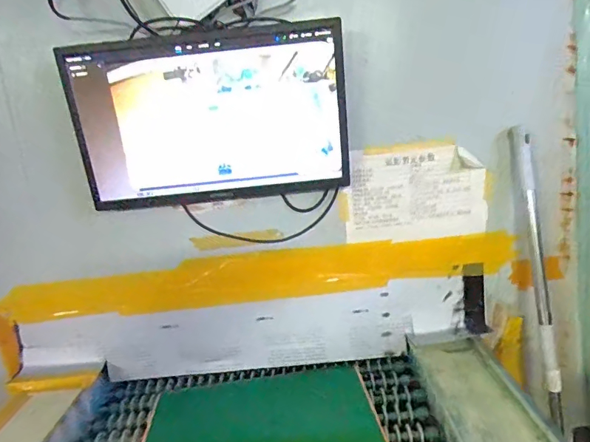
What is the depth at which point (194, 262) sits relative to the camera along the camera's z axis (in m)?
0.939

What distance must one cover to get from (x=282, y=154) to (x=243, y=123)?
9.1 cm

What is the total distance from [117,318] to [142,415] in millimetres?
206

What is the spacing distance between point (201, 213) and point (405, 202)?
416 mm

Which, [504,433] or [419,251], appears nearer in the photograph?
[504,433]

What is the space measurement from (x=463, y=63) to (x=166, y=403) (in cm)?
93.8

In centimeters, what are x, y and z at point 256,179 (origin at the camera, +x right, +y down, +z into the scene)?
(-7.6, -8.2, 86.7)

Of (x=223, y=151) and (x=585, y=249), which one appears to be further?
(x=585, y=249)

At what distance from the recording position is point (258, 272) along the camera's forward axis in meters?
0.961

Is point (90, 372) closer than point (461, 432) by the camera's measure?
No

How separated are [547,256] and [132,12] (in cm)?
91.8

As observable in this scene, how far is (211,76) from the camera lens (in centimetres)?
77.2

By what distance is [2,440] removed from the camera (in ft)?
2.545

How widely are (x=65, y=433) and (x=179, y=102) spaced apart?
2.149 ft

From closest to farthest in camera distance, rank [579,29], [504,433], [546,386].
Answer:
[504,433] → [579,29] → [546,386]

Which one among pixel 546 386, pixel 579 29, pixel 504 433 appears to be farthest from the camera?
pixel 546 386

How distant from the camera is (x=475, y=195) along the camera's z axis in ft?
2.949

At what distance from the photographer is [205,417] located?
98.2 cm

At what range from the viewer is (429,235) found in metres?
0.923

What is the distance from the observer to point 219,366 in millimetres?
1000

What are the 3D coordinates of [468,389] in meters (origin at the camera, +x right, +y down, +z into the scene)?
(0.296, 0.289, 0.758)

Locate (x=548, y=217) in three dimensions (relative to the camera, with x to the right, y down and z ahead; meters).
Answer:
(0.518, -0.007, 0.905)

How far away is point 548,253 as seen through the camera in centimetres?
92.6
